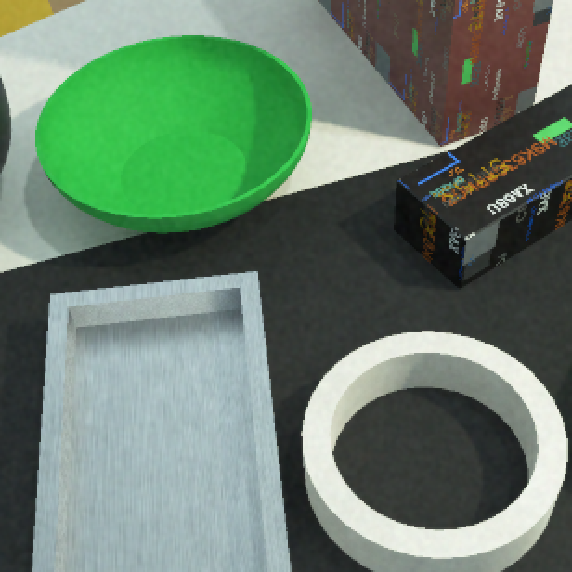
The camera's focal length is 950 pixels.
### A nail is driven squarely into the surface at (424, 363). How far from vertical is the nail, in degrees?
89°

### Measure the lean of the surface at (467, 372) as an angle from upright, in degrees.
0°

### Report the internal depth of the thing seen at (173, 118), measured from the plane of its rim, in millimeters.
34 millimetres

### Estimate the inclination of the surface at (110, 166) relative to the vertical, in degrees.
60°

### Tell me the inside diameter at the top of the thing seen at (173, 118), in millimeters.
126 millimetres

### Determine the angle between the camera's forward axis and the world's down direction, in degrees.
41°

